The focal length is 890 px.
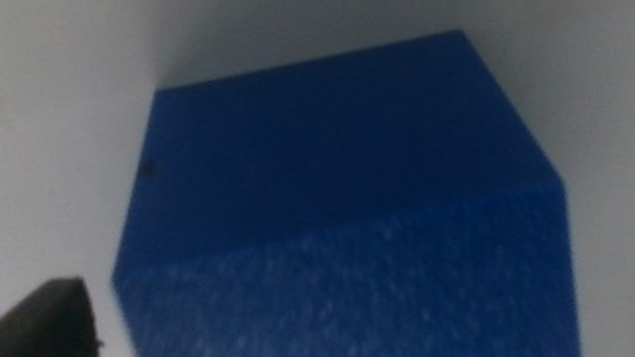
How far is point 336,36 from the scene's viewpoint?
134mm

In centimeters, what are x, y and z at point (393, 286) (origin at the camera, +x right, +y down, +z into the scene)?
(0.9, 1.3, 10.8)

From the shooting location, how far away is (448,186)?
4.21 inches

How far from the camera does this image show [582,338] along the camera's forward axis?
0.163 metres

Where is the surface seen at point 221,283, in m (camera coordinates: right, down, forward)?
(-0.011, 0.012, 0.106)

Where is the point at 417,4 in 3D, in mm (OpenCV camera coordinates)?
(15, -26, 132)

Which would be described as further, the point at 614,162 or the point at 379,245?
the point at 614,162

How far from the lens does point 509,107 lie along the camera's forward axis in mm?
120

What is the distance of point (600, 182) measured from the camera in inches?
5.81

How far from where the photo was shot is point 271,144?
4.78 inches

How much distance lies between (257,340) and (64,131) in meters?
0.049

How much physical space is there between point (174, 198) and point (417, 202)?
1.23 inches

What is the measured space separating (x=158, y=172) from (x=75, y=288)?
0.74 inches

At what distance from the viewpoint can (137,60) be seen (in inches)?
5.25

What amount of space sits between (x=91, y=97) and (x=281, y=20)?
31 millimetres

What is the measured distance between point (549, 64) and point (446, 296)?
0.156 feet

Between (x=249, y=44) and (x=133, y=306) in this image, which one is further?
(x=249, y=44)

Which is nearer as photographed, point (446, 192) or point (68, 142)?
point (446, 192)

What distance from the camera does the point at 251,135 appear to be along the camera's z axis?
4.88 inches

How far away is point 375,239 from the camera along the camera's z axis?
0.345 ft
